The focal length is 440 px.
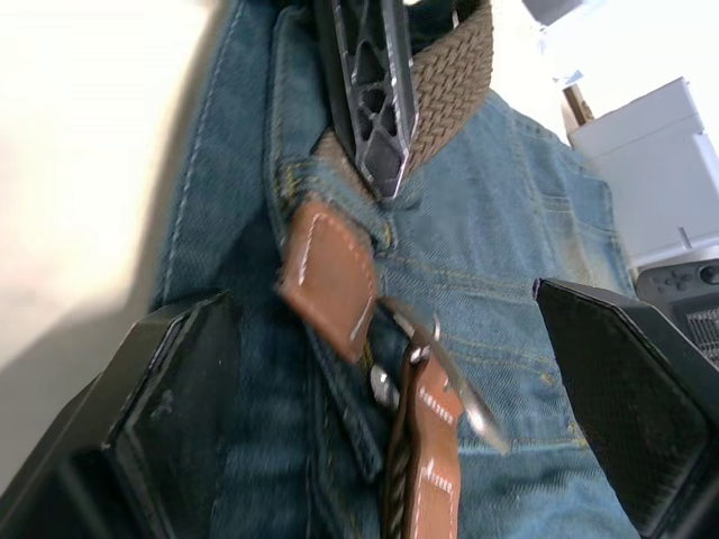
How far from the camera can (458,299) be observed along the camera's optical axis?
18.7cm

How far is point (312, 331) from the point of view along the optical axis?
0.10 m

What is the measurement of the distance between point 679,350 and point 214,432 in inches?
3.01

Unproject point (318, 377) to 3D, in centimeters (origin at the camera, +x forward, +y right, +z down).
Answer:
(10.2, -0.9, 2.6)

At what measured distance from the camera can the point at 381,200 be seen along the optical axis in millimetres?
150

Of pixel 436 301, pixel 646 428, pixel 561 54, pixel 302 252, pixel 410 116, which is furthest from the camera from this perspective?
pixel 561 54

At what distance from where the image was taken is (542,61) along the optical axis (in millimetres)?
480

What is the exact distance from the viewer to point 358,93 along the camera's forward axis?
132 millimetres

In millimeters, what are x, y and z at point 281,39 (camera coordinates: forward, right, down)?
(138, -24, -71)

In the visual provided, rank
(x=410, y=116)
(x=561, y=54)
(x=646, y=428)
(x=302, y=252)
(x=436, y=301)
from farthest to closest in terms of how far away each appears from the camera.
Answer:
(x=561, y=54), (x=436, y=301), (x=410, y=116), (x=302, y=252), (x=646, y=428)

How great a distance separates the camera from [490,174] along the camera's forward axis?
0.28m

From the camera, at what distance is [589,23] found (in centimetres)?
45.4

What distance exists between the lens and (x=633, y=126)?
1.582ft

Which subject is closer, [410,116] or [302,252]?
[302,252]

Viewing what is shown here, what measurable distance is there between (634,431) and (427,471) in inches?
1.60

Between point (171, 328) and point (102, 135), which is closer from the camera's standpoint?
point (171, 328)

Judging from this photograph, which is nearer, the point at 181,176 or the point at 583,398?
the point at 583,398

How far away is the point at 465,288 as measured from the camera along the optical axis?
0.643 feet

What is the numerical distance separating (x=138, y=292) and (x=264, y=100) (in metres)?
0.07

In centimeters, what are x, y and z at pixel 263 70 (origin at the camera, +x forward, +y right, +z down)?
(13.4, -2.9, -6.0)

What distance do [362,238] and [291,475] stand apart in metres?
0.06

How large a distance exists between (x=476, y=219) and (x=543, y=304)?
0.14m

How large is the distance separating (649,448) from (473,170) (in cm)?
21.2
